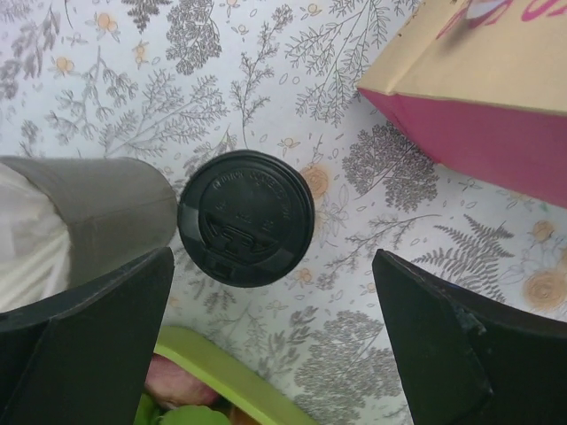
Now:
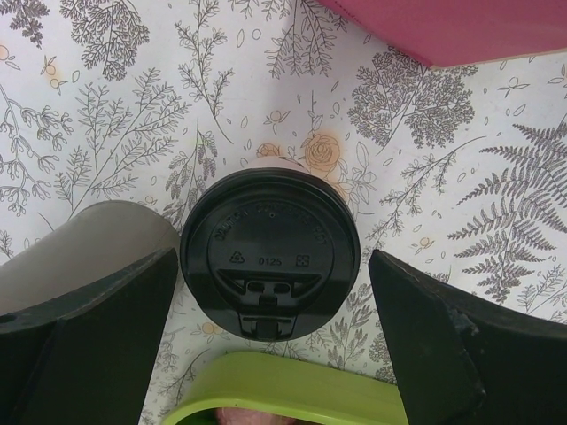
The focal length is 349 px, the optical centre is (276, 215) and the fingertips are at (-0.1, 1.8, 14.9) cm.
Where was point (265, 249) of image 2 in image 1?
[244, 207]
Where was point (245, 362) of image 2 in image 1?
[187, 336]
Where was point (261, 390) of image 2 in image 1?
[193, 356]
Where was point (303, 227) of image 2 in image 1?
[276, 200]
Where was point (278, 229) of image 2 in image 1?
[258, 196]
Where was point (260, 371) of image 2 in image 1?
[197, 346]
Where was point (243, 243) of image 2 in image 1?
[230, 197]
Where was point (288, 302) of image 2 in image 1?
[245, 255]
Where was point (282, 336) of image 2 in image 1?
[232, 278]
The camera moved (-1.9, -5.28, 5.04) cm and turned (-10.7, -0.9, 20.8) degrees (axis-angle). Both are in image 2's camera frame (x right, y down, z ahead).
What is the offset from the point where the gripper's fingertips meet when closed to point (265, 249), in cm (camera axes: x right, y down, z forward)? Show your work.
Same point in image 1: (244, 207)
Lens distortion: small
Corrected for the turn = (244, 207) rotated by (10.7, 0.9, -20.8) degrees = (236, 154)
Shift in y = 154 - 249 = -95 px
Pixels from centre = 154 - 215 = -61 px
Depth = (focal length * move down - pixels from centre * move ahead) / shift = (349 * (-5.28) - (-61) * 5.04) / (-95) = (-1842.72 - (-307.44)) / (-95) = -1535.28 / (-95) = 16.2 cm
Right of the camera = (x - centre x) * depth / focal length = (265 - 276) * 16.2 / 349 = -0.5 cm
Down from the camera = (y - centre y) * depth / focal length = (249 - 215) * 16.2 / 349 = 1.6 cm
From the fingertips = (right, down, depth) - fingertips = (-0.5, 1.6, 16.2) - (-0.1, 1.8, 14.9) = (-0.4, -0.2, 1.3) cm
Would the fingertips close on that exact spot? maybe
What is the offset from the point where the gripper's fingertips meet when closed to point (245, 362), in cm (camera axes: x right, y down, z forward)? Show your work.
Same point in image 1: (187, 336)
Lens distortion: small
Corrected for the turn = (187, 336) rotated by (10.7, 0.9, -20.8) degrees = (232, 289)
Shift in y = 289 - 362 = -73 px
Pixels from centre = 289 - 215 = 74 px
Depth = (focal length * move down - pixels from centre * move ahead) / shift = (349 * (-5.28) - 74 * 5.04) / (-73) = (-1842.72 - 372.96) / (-73) = -2215.68 / (-73) = 30.4 cm
Right of the camera = (x - centre x) * depth / focal length = (245 - 276) * 30.4 / 349 = -2.7 cm
Down from the camera = (y - centre y) * depth / focal length = (362 - 215) * 30.4 / 349 = 12.8 cm
From the fingertips = (right, down, depth) - fingertips = (-2.7, 12.8, 30.4) - (-0.1, 1.8, 14.9) = (-2.6, 11.0, 15.5) cm
Would the fingertips close on that exact spot? no
